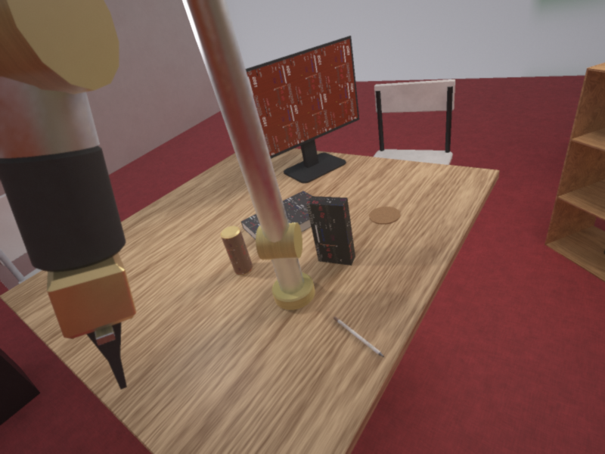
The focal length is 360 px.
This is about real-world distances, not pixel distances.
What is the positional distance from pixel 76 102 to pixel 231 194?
1.184 meters

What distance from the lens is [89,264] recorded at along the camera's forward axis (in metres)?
0.246

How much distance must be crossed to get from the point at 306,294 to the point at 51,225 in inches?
25.51

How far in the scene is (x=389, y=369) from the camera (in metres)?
0.676

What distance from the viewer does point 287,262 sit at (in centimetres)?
78.9

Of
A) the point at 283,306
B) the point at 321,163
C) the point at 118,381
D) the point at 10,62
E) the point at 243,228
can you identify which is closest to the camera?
the point at 10,62

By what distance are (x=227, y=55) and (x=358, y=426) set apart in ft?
2.061

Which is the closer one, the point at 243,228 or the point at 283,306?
the point at 283,306

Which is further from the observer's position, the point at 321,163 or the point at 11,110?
the point at 321,163

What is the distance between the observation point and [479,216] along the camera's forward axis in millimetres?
2238

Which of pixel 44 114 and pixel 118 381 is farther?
pixel 118 381

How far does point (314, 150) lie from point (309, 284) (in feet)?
2.389

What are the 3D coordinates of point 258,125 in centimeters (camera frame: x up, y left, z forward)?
(17.4, 7.6, 61.5)

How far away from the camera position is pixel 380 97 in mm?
2024

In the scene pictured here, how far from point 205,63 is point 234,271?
0.576m

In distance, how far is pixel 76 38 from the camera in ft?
0.686

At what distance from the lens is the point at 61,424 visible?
1.590 meters

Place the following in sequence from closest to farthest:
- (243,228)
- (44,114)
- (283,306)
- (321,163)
(44,114), (283,306), (243,228), (321,163)

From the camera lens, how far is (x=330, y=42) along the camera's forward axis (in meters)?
1.277

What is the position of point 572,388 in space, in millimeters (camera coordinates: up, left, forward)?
(-592, -989, 1316)

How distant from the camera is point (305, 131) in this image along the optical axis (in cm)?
135.9

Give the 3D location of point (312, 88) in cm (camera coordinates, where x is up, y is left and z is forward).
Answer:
(50.5, -3.7, 130.6)

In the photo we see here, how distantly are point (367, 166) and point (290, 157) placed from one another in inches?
15.06
